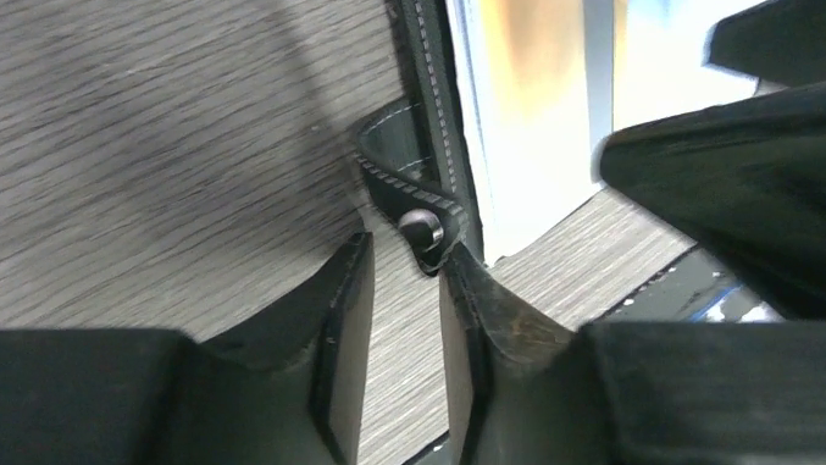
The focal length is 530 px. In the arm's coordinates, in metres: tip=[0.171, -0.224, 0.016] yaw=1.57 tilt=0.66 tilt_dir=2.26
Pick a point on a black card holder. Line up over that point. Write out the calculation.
Black card holder: pixel (410, 145)
Spot straight below the gripper: (387, 233)
Offset right in the picture ≈ 0.005 m
Offset up in the picture ≈ 0.028 m
Picture right, in the arm's axes = (cos(yaw), sin(yaw)) = (cos(1.57), sin(1.57)) = (0.001, 1.000)
Picture up, in the arm's axes = (-sin(yaw), cos(yaw)) = (-1.000, 0.001)
Move = offset right × picture right + offset up × picture up = 0.005 × (0.001, 1.000) + 0.028 × (-1.000, 0.001) = (-0.028, 0.005) m
Goal = tip + move = (0.171, -0.224) + (-0.028, 0.005) = (0.143, -0.219) m
Distance to move = √((-0.028)² + 0.005²) = 0.028 m
Lined up to begin with (within 0.02 m)? 0.028 ≥ 0.02, so no
